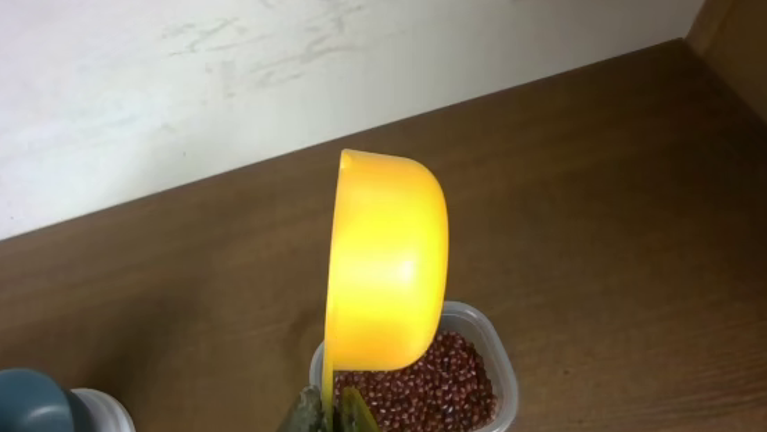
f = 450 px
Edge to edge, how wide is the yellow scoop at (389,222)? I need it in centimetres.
Approximately 2.7 centimetres.

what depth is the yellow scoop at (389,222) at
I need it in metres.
Close to 0.099 metres.

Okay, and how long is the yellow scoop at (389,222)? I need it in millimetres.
It comes to about 51 millimetres.

